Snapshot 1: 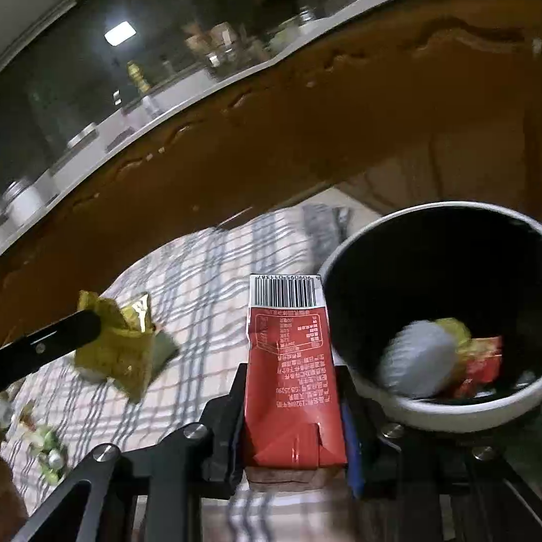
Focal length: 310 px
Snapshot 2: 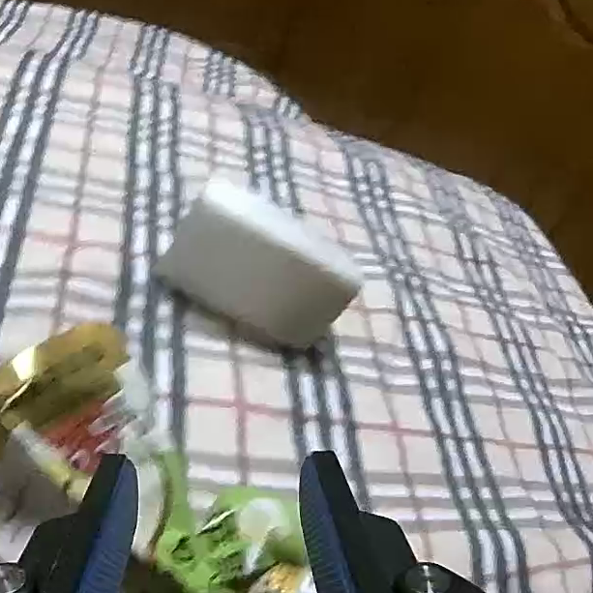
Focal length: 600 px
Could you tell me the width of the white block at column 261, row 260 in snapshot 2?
5.7 cm
